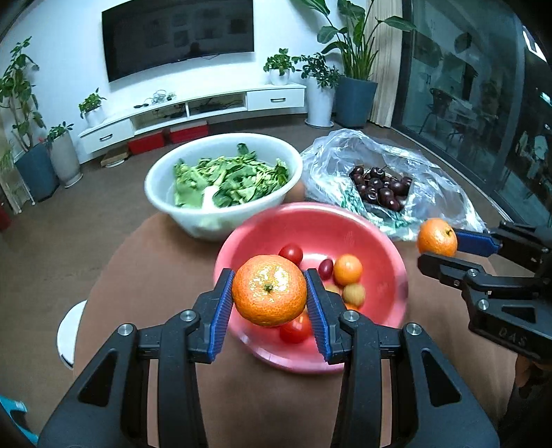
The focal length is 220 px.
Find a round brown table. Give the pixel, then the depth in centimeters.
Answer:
(143,276), 25.2 centimeters

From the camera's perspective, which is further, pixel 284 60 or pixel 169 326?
pixel 284 60

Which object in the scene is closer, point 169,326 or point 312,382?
point 169,326

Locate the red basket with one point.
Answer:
(387, 286)

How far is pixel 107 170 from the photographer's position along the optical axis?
1426mm

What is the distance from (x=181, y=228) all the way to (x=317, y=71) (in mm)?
1922

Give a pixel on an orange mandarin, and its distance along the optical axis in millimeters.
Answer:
[269, 290], 99 millimeters

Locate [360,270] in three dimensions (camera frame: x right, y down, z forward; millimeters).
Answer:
(96, 53, 230)

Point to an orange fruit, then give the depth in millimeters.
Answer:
(348, 269), 230 millimeters

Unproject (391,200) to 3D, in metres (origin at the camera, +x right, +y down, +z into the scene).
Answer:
(0.183, -0.037, 0.307)

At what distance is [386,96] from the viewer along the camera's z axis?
186.9cm

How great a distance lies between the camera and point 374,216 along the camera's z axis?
26.5cm

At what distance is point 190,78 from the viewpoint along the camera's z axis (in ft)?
4.88

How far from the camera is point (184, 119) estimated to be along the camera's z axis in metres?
1.52

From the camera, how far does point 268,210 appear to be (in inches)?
10.30

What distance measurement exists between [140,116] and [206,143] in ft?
5.54

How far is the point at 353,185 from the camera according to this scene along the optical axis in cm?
27.7

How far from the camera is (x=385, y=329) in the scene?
0.237ft

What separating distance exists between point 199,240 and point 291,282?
0.23 m

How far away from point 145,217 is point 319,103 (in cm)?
174.2

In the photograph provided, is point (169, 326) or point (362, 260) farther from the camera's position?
point (362, 260)

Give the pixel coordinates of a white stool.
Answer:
(68,331)
